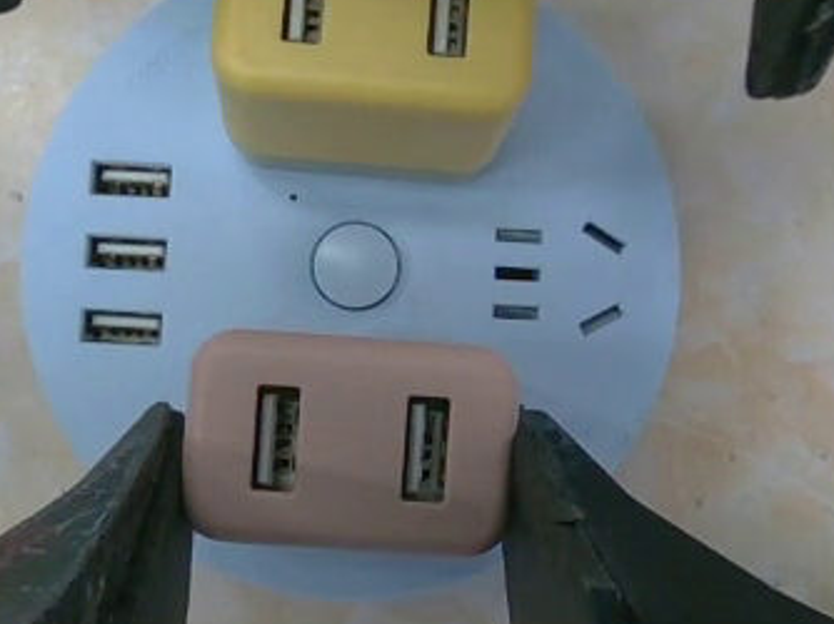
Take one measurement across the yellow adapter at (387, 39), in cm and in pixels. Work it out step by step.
Actual span: about 3.9 cm
Endpoints: (216, 24), (532, 53)
Apparent span = sqrt((532 - 216)^2 + (53 - 24)^2) = 317 px
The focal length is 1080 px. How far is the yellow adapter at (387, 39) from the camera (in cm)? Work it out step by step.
Distance = focal length * actual span / apparent span = 1080 * 3.9 / 317 = 13.3 cm
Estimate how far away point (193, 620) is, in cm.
20.0
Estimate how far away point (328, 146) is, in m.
0.150
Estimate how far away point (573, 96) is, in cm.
18.0
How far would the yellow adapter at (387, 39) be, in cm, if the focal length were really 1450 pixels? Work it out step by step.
Distance = focal length * actual span / apparent span = 1450 * 3.9 / 317 = 17.8 cm
